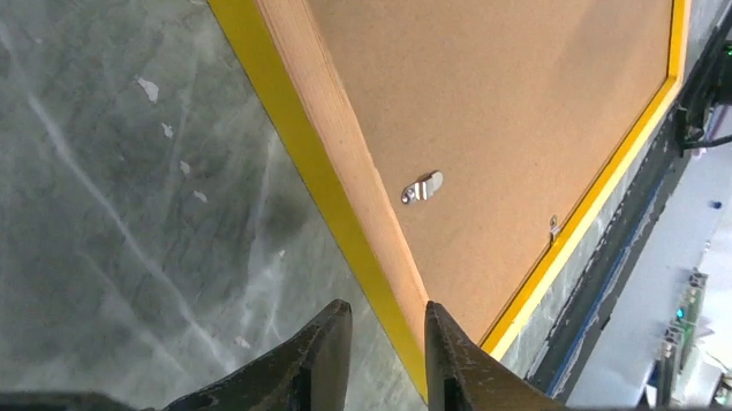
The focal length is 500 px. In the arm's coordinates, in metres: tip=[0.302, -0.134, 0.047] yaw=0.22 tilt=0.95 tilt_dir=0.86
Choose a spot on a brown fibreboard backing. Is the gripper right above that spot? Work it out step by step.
Brown fibreboard backing: at (500, 65)
Where the gripper would land: (303, 272)
Error right in the image ≈ 0.101 m
Error up in the image ≈ 0.068 m
Image right, in the arm's axes = (cos(yaw), sin(yaw)) = (cos(0.22), sin(0.22)) = (0.976, 0.218)
Image up, in the arm's axes = (-sin(yaw), cos(yaw)) = (-0.218, 0.976)
Move = error right × image right + error up × image up = 0.101 × (0.976, 0.218) + 0.068 × (-0.218, 0.976) = (0.084, 0.088) m
Goal = tip + move = (0.302, -0.134) + (0.084, 0.088) = (0.386, -0.046) m
Distance to move = √(0.084² + 0.088²) = 0.122 m
Lined up (within 0.02 m)? 0.122 ≥ 0.02, so no
